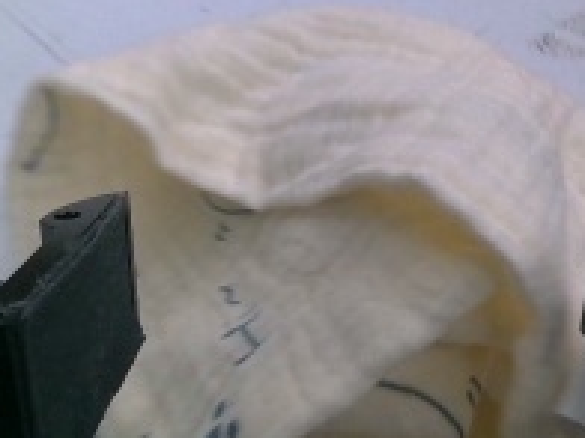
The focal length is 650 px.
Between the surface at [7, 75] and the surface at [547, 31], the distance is 21.9cm.
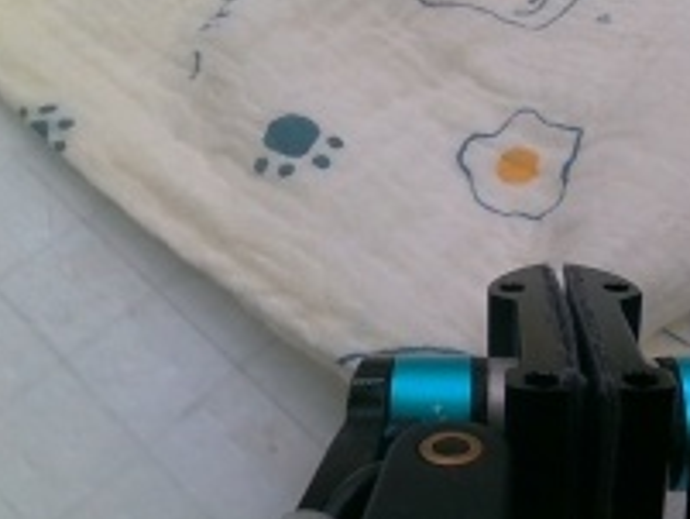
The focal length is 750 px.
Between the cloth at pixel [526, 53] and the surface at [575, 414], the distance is 11.1cm.
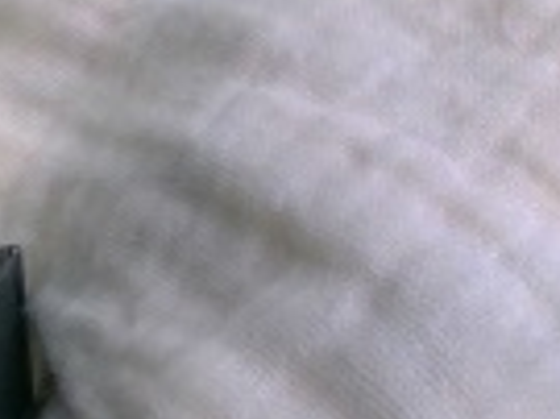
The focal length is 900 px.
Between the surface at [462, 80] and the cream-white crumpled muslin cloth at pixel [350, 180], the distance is 1.7cm.
